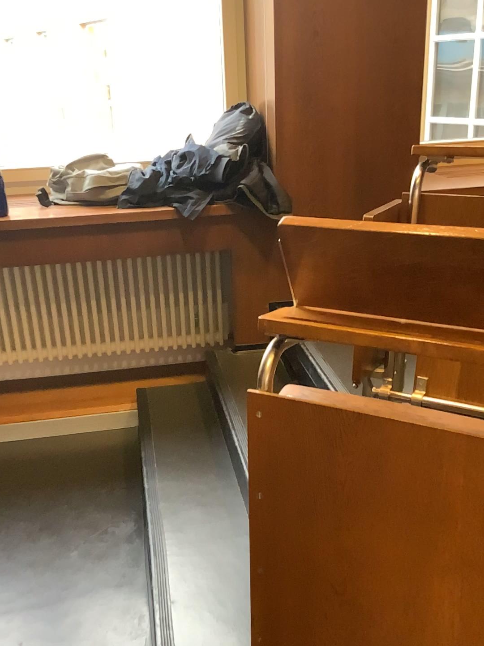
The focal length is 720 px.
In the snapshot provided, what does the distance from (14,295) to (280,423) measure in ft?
7.99

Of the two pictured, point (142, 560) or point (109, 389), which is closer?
point (142, 560)

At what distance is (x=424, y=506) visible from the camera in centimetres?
104

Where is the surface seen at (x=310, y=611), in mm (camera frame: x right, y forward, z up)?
(115, 1188, -484)

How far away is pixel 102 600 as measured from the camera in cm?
211

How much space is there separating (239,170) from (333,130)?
1.35 ft

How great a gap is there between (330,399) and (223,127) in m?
2.26

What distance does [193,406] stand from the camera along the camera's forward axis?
3.08 m

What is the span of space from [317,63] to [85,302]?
4.82ft

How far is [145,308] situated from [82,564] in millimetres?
1429

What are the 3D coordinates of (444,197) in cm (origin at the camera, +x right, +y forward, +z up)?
(71, 253, 43)

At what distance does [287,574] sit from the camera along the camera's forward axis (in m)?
1.19

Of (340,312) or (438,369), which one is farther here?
(438,369)

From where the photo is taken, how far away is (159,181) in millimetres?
2945

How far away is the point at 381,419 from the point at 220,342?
228 centimetres

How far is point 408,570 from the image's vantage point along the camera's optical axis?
3.55ft

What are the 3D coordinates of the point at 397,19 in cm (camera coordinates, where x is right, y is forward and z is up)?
(60, 282, 116)

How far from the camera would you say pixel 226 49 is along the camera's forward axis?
3421 mm

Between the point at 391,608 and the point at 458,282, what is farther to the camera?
the point at 391,608

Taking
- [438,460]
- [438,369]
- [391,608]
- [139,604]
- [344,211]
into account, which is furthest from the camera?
[344,211]

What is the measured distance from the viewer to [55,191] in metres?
3.06

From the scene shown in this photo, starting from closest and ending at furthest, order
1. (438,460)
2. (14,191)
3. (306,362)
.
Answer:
1. (438,460)
2. (306,362)
3. (14,191)

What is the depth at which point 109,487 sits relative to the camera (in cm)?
274
